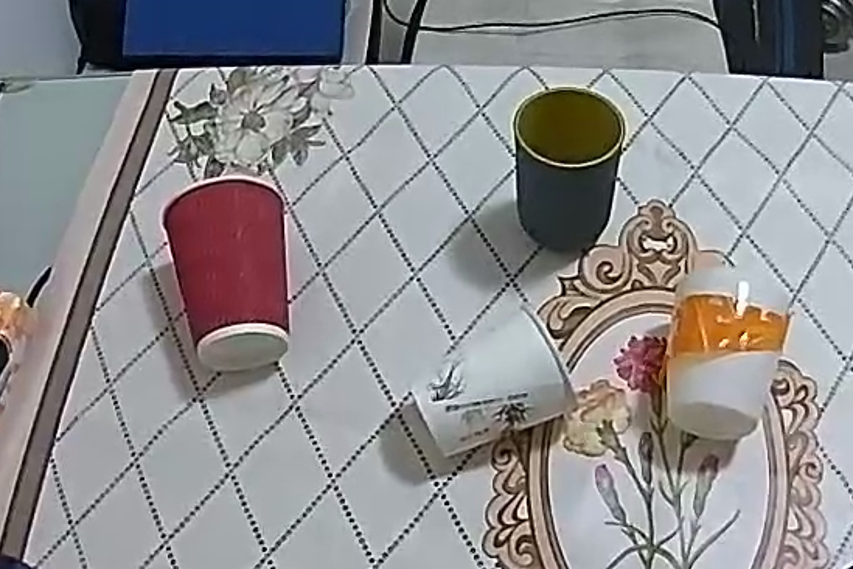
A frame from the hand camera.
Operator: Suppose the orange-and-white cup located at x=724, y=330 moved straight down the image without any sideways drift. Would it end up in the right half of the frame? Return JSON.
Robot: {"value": "yes"}
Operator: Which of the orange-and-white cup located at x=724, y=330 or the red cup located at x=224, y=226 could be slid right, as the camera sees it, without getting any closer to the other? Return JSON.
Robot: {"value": "the orange-and-white cup"}
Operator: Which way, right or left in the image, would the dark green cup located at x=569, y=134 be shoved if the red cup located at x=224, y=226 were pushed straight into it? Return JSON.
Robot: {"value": "right"}
